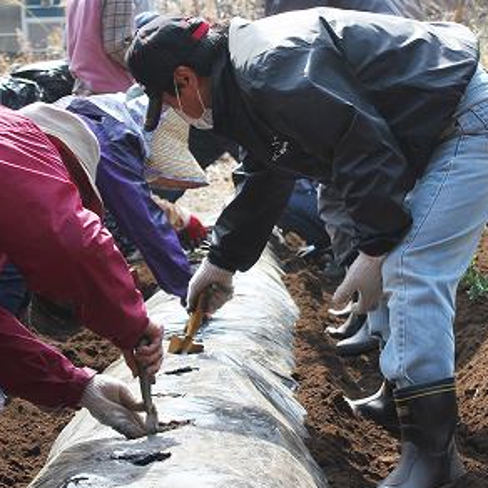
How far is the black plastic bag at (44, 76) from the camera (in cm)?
700.8
